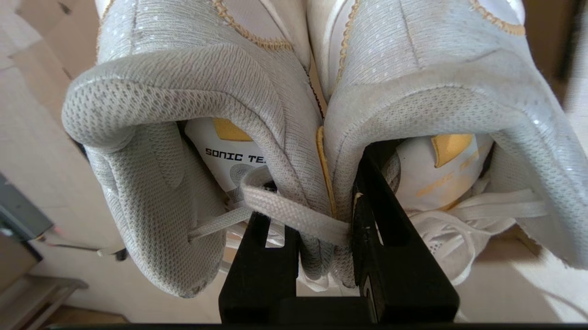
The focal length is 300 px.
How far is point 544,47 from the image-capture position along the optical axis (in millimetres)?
297

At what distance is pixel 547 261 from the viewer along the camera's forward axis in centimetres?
42.5

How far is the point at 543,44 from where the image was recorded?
0.972 ft
